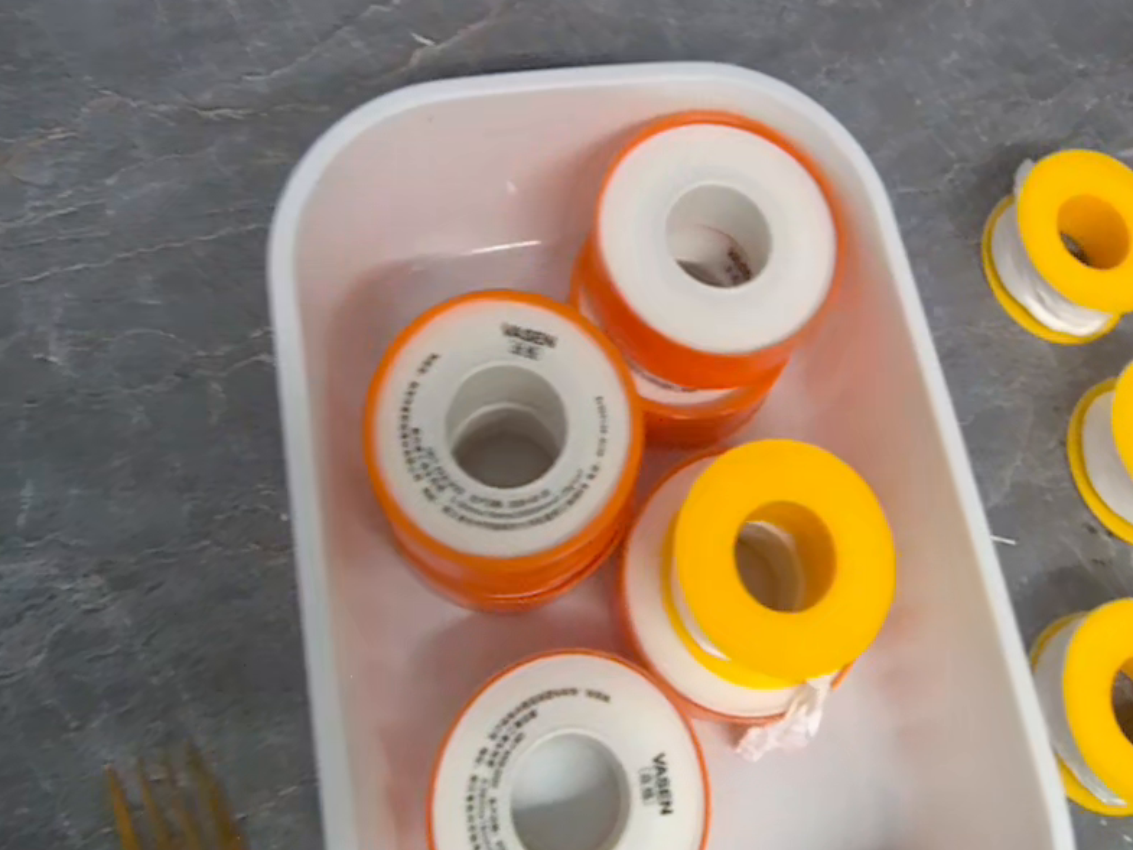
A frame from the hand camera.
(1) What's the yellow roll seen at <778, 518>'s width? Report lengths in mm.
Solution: 59 millimetres.
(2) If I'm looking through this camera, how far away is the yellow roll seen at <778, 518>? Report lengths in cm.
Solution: 25.7 centimetres.
